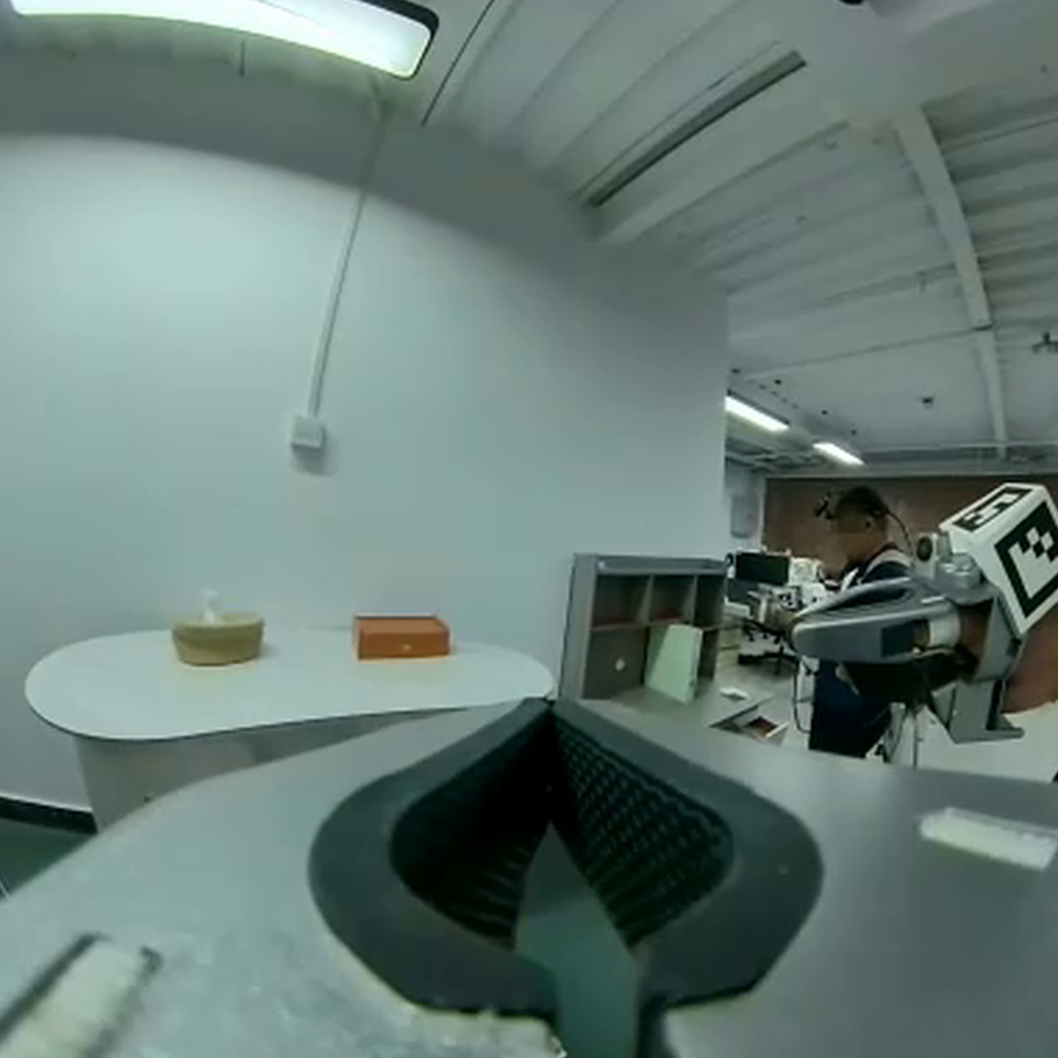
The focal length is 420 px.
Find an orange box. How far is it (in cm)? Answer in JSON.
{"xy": [401, 634], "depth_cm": 104.2}
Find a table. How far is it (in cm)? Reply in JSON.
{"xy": [287, 681], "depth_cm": 78.9}
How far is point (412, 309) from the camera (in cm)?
127.5
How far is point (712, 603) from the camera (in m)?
1.94
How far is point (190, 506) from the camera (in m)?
0.96
